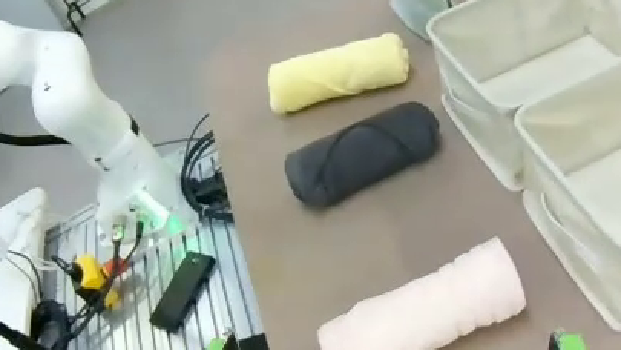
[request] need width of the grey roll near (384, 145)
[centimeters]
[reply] About 8.1 centimeters.
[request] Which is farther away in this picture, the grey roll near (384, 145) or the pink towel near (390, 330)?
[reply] It would be the grey roll.
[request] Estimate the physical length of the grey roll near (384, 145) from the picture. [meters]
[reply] Probably 0.210 meters.
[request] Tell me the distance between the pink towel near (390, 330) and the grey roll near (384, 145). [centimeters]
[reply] approx 26.6 centimeters
